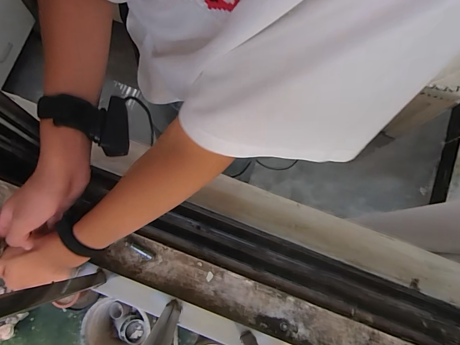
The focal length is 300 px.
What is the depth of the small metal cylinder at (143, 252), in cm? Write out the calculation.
Opposite edges: (130, 243), (152, 259)
Physical span ≈ 4.6 cm
Span in the image = sqrt((152 - 130)^2 + (259 - 243)^2) = 27 px
Depth = focal length * physical span / span in the image = 300 * 4.6 / 27 = 51.1 cm
